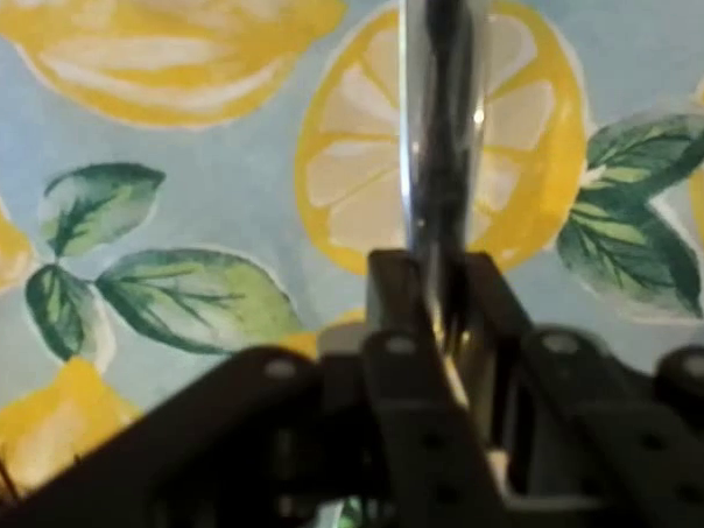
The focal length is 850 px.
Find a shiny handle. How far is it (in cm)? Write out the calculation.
Pixel: (446, 25)
Endpoints: (401, 55), (483, 60)
Span in the image = sqrt((483 - 401)^2 + (60 - 55)^2) = 82 px
Physical span ≈ 1.5 cm
Distance = focal length * physical span / span in the image = 850 * 1.5 / 82 = 15.5 cm
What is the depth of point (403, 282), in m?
0.15
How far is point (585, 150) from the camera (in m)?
0.22
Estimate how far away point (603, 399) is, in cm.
10.9
